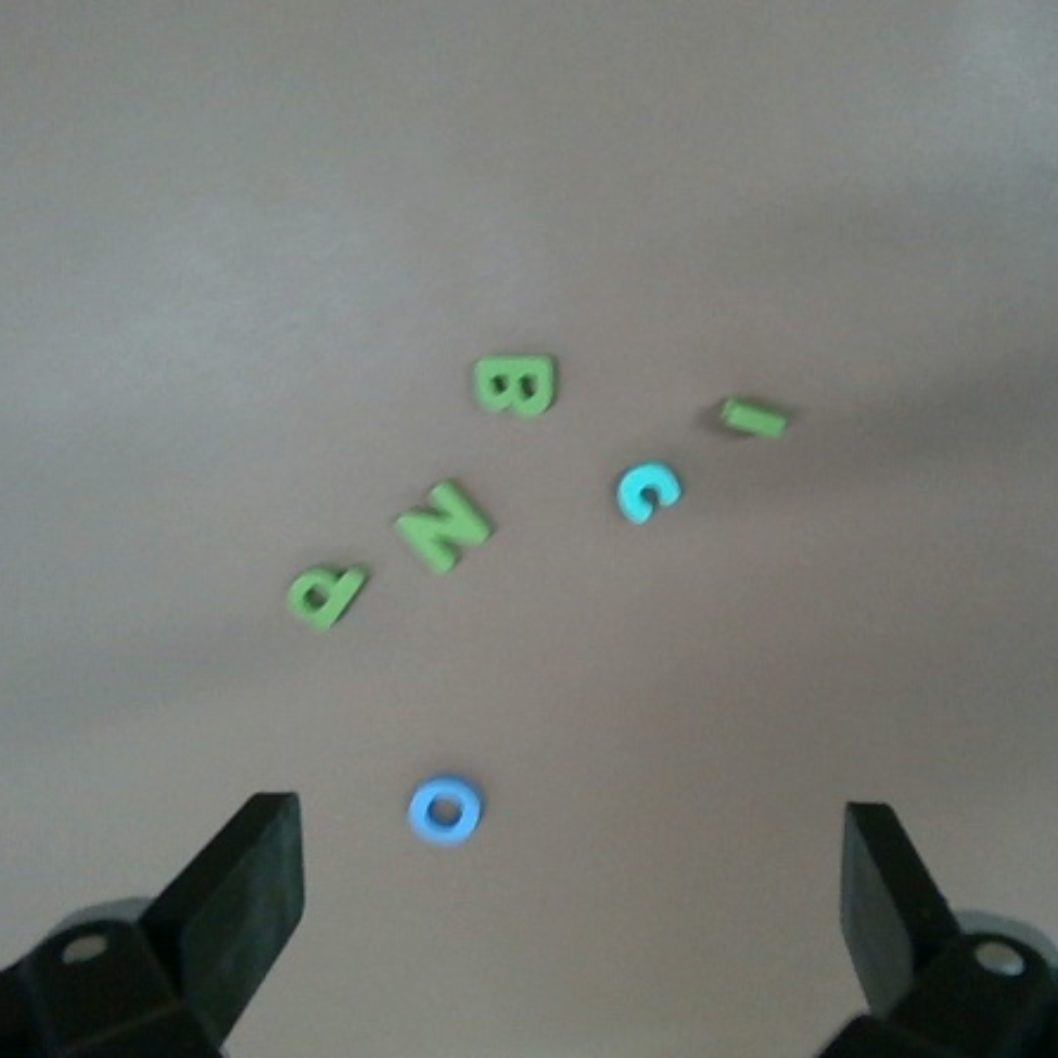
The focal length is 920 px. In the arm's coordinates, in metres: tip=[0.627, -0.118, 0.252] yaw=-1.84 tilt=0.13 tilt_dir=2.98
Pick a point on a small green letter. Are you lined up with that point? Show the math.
Small green letter: at (451, 525)
Spot straight below the gripper: (600, 513)
Error right in the picture ≈ -0.067 m
Error up in the picture ≈ -0.003 m
Picture right, in the arm's axes = (cos(yaw), sin(yaw)) = (cos(-1.84), sin(-1.84)) = (-0.266, -0.964)
Picture up, in the arm's axes = (-sin(yaw), cos(yaw)) = (0.964, -0.266)
Move = error right × picture right + error up × picture up = -0.067 × (-0.266, -0.964) + (-0.003) × (0.964, -0.266) = (0.015, 0.065) m
New position = tip + move = (0.627, -0.118) + (0.015, 0.065) = (0.642, -0.053) m
Length of the move = √(0.015² + 0.065²) = 0.067 m
Lined up (within 0.02 m)? 0.067 ≥ 0.02, so no
